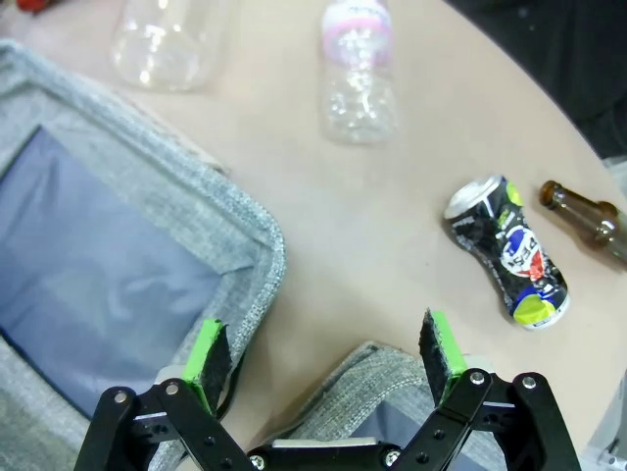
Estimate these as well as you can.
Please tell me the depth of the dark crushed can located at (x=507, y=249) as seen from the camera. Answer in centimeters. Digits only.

23.9

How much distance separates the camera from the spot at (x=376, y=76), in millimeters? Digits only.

256

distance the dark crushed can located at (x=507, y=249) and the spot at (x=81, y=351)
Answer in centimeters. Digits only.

33.4

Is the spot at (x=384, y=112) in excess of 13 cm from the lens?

yes

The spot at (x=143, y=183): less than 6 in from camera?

no

